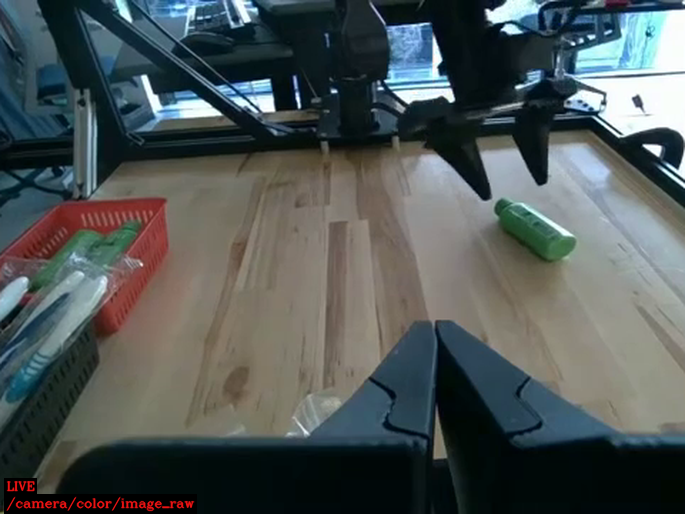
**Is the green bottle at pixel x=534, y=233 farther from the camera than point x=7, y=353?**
yes

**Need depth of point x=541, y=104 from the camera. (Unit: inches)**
16.8

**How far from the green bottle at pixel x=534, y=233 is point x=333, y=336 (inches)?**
8.7

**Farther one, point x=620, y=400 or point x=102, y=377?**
point x=102, y=377

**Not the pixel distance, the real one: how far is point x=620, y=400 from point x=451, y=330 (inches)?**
11.0

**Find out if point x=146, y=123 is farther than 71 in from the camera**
no

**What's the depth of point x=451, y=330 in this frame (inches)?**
3.8

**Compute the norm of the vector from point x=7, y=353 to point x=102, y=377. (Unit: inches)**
2.7

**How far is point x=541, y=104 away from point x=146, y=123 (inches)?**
26.1

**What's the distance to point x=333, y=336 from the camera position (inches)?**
15.2

